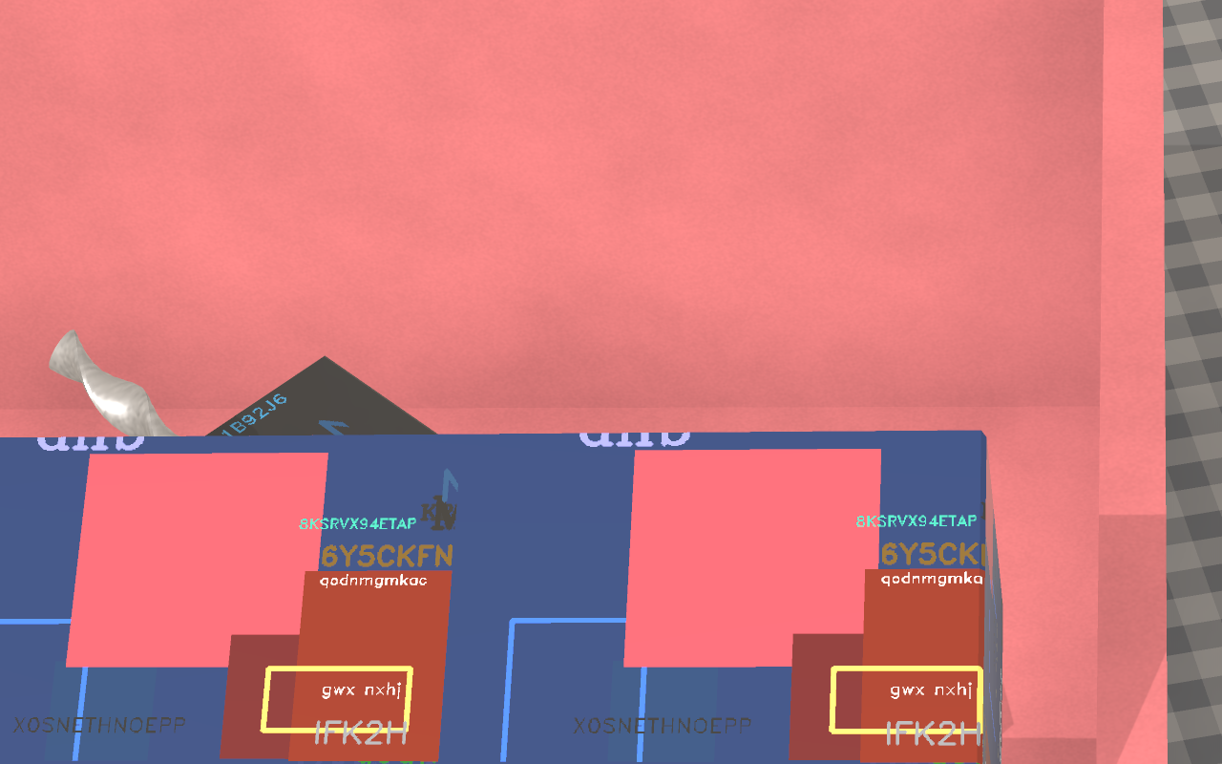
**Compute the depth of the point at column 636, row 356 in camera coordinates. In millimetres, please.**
about 869 millimetres

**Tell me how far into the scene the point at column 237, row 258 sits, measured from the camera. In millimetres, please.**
about 861 millimetres

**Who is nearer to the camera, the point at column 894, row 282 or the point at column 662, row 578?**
the point at column 662, row 578

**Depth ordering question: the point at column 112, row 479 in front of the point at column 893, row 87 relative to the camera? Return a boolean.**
true

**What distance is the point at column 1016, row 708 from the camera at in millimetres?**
about 809 millimetres

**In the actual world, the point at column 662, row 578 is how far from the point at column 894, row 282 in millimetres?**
about 221 millimetres

